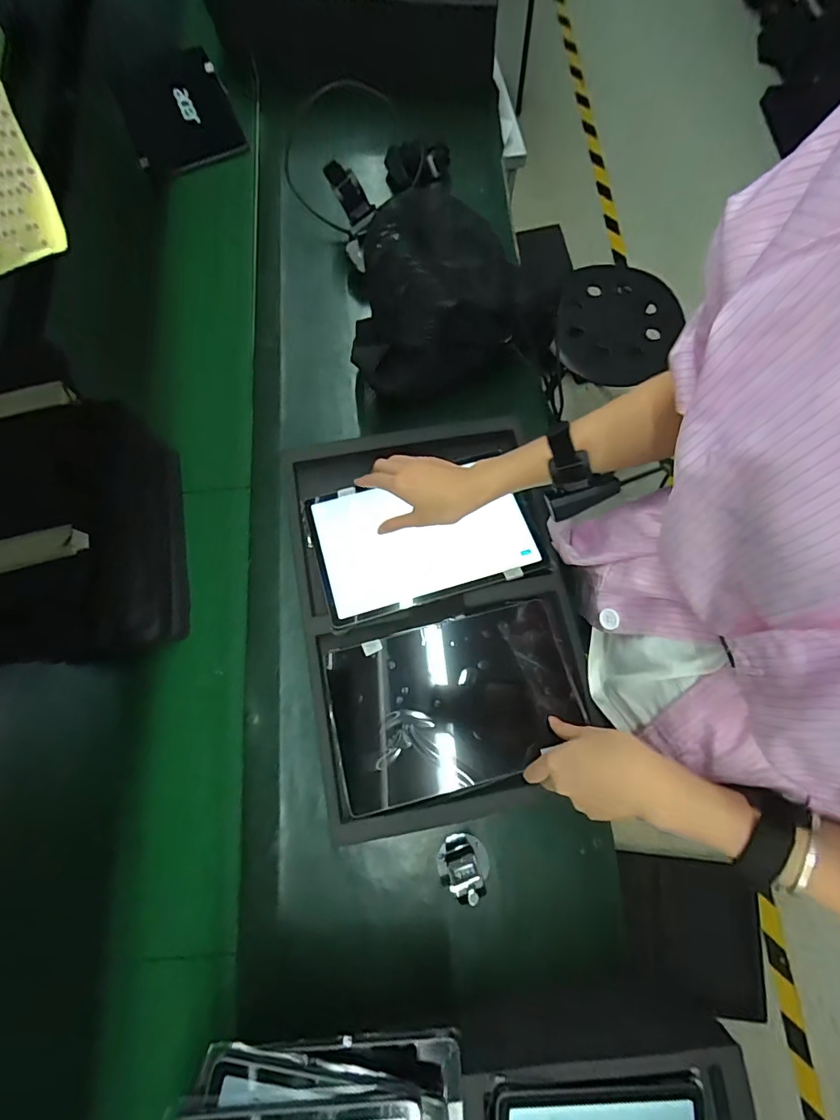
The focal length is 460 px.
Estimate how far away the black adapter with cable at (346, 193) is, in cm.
64.9
